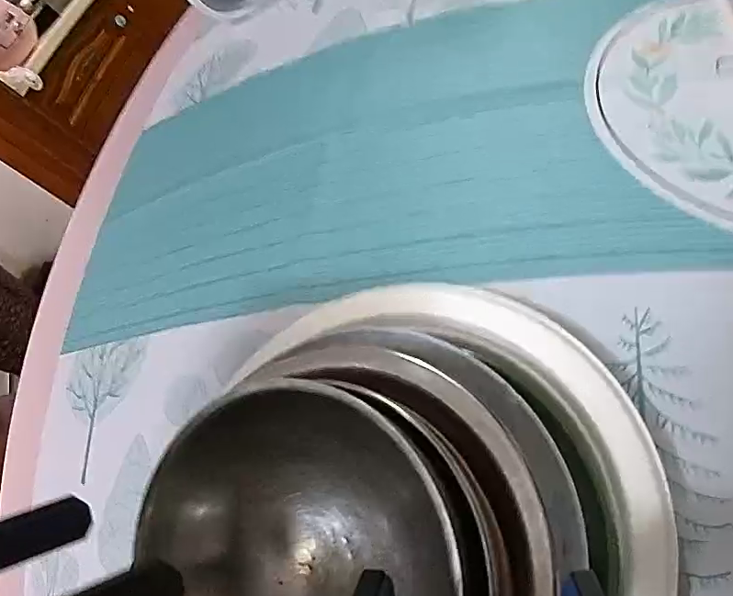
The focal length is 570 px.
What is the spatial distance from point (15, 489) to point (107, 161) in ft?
1.038

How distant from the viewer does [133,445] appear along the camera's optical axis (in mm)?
309

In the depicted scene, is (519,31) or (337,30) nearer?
(519,31)

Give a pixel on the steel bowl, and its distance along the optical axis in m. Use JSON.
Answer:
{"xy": [289, 504], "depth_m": 0.142}

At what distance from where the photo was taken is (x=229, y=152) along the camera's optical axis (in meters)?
0.393

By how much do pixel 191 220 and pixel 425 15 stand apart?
0.702ft

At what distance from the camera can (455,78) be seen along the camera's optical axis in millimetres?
318

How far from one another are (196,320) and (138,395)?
2.34 inches

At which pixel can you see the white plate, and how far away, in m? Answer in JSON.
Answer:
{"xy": [620, 432], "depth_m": 0.167}

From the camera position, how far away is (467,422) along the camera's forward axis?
0.131m

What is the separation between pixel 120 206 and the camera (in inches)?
17.74

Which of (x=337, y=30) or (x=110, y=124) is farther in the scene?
(x=110, y=124)

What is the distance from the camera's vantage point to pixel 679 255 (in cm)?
20.4

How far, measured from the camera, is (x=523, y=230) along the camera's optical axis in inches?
9.61

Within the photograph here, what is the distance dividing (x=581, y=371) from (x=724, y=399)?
5.6 cm

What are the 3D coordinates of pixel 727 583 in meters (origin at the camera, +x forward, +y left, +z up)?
(0.140, -0.119, -0.091)

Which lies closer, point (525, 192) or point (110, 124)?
point (525, 192)

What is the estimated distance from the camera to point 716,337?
182mm

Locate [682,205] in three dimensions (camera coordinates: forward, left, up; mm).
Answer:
(214, -132, 47)
